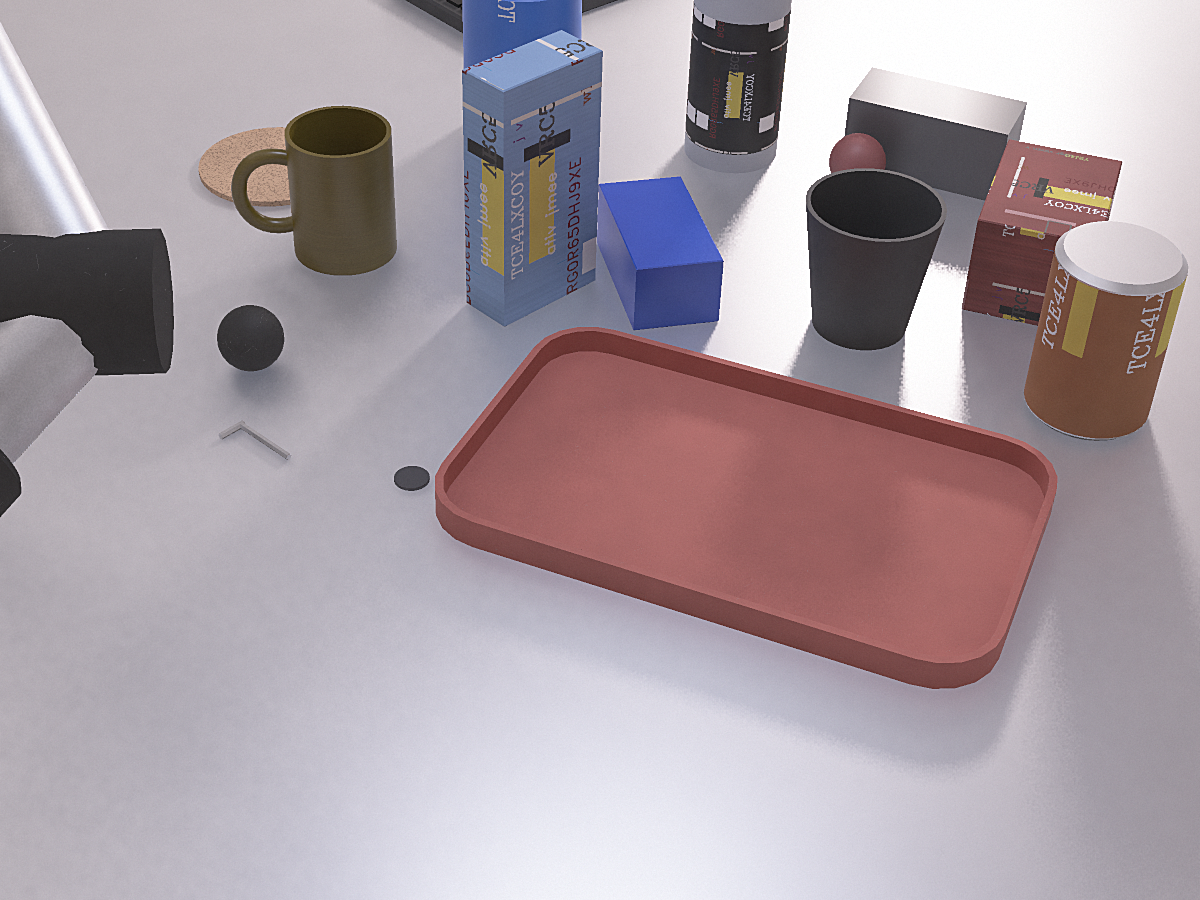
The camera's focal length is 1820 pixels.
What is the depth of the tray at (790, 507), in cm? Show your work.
Real size ≈ 31.8 cm
Opposite edges: (483, 411), (1026, 581)
Size in the image = √((1026 - 483)² + (581 - 411)²) = 569 px
Depth = focal length × real size / size in the image = 1820 × 31.8 / 569 = 101.7 cm
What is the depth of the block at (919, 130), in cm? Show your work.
Real size ≈ 11.2 cm
Opposite edges: (847, 114), (1003, 150)
Size in the image = √((1003 - 847)² + (150 - 114)²) = 160 px
Depth = focal length × real size / size in the image = 1820 × 11.2 / 160 = 127.4 cm
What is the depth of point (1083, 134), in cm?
135.9
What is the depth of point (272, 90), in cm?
137.5
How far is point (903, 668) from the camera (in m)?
0.904
